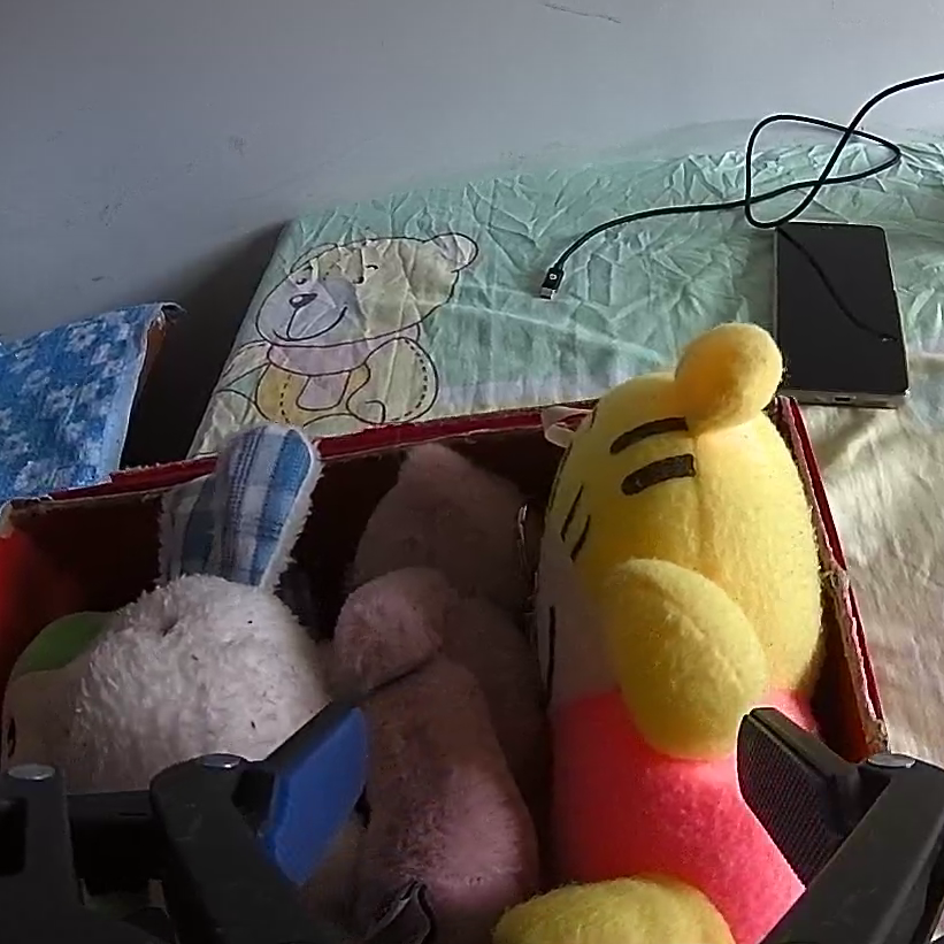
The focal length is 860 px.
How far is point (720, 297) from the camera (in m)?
0.500
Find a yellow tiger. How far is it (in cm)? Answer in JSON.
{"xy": [690, 589], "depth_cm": 16.9}
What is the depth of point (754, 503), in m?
0.191
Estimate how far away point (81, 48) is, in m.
0.523
